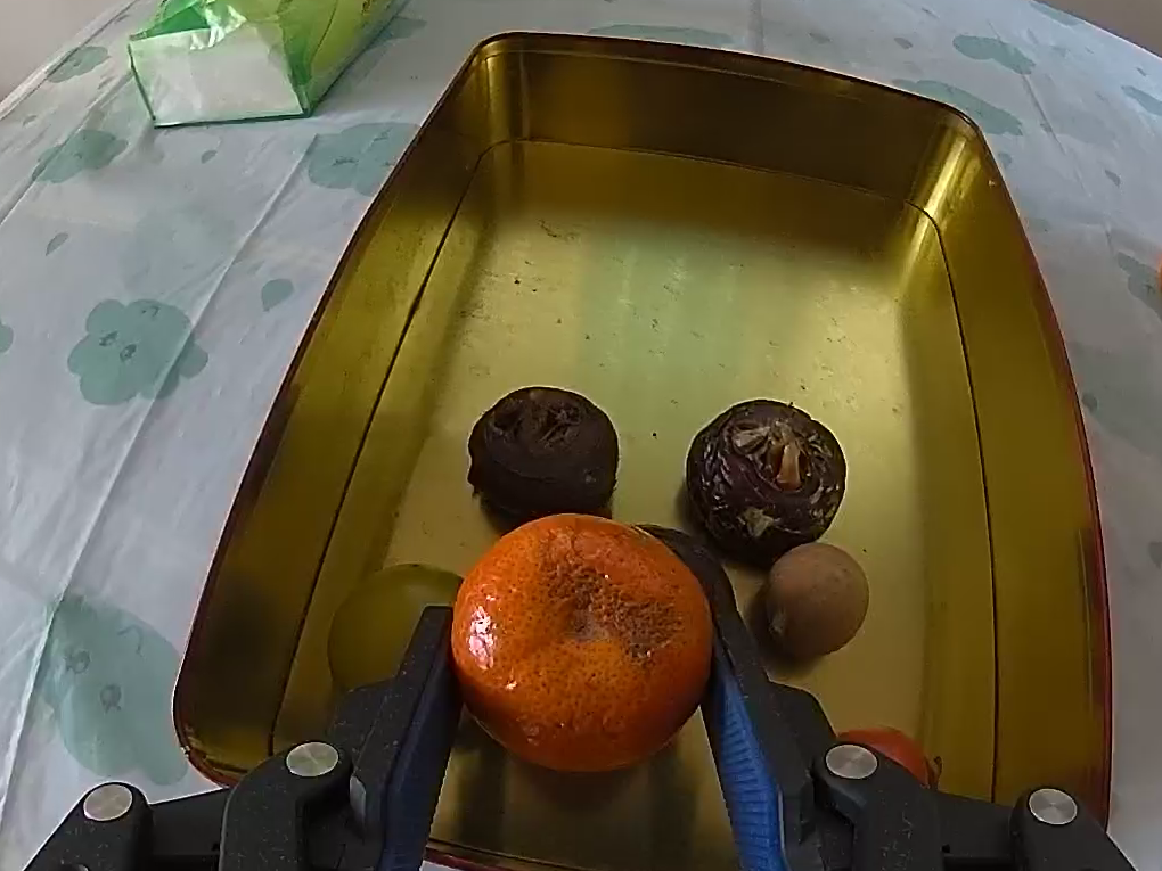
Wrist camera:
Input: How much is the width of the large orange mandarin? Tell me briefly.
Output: 38 mm, roughly.
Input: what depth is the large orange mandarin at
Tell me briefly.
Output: Roughly 95 mm.
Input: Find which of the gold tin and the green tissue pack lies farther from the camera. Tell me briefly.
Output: The green tissue pack is the farther one.
